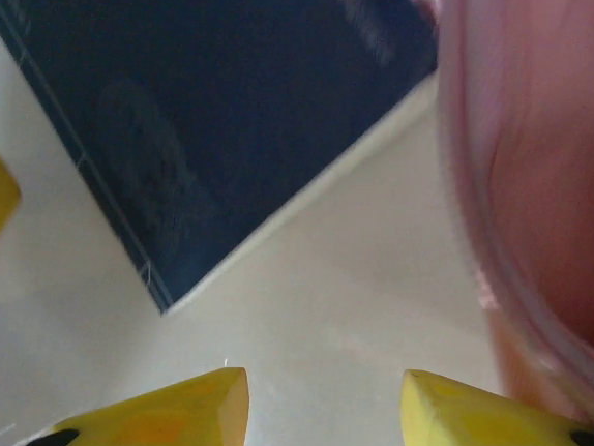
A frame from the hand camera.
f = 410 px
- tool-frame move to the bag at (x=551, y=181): Right 5.1 centimeters, up 4.3 centimeters and forward 2.1 centimeters.
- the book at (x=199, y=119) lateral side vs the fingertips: Left.
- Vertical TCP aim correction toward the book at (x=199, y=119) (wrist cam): Up.
